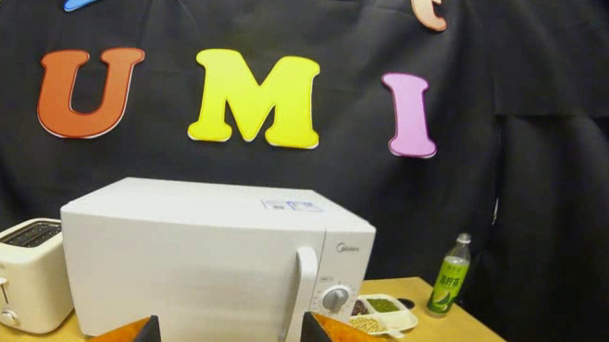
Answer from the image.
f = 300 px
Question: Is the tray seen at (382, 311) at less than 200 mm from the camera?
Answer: nope

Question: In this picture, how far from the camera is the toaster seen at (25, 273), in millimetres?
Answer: Close to 228 mm.

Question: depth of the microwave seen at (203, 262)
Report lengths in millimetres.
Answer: Somewhere near 312 mm.

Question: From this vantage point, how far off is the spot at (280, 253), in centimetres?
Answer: Somewhere near 33.8 cm.

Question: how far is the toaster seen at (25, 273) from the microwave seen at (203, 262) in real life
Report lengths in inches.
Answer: Roughly 9.8 in.

